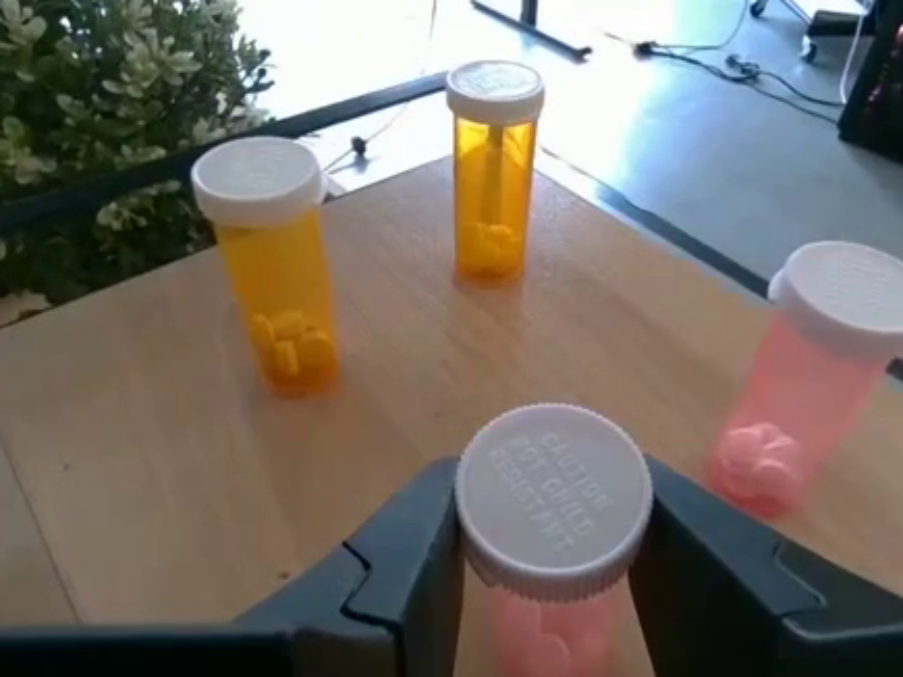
> Is the pink bottle @ [854, 298] farther from the camera than the white cap @ [553, 484], or is it the other way around?
pink bottle
> How far would I have to move to get from the pink bottle @ [854, 298] to the white cap @ [553, 484] in a straight line? [mm] Leave out the unit.
70
> Hey, how wide's the white cap @ [553, 484]? [mm] Leave out the unit.
25
